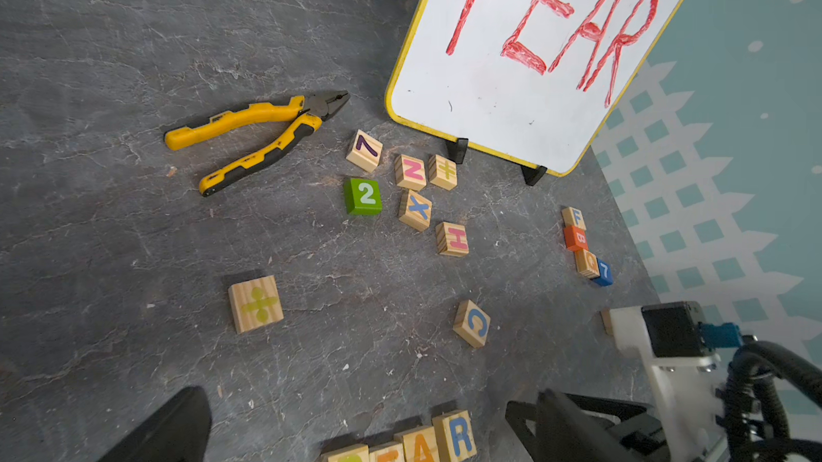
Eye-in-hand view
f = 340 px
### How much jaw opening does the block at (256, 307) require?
3.1 cm, roughly.

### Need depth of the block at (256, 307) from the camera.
The depth is 23.2 cm.

